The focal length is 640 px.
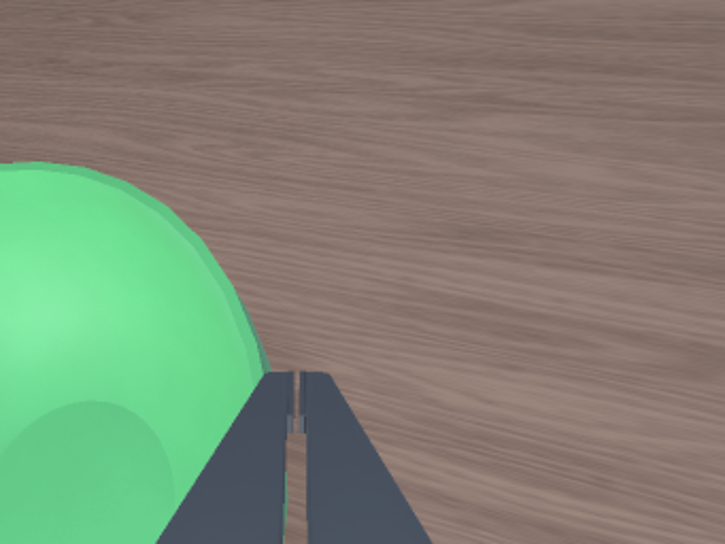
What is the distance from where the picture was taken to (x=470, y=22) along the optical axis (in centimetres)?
28.7

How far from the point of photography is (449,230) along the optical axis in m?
0.249

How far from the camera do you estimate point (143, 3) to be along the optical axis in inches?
13.14

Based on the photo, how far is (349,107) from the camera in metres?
0.281

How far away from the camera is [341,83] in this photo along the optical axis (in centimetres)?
28.7

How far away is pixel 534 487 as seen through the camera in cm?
21.1

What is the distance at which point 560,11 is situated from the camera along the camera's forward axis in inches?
11.03

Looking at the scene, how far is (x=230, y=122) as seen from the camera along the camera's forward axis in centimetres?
29.0
